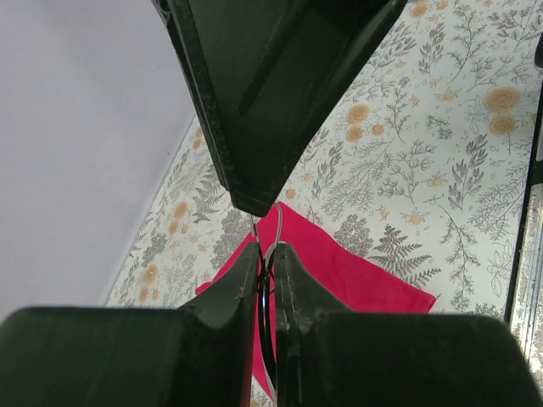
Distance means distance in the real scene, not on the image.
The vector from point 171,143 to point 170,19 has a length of 30.2 in.
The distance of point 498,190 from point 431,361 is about 17.2 in.
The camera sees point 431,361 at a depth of 1.2 in.
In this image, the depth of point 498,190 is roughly 15.2 in.
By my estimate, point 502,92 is 17.0 in from the camera.
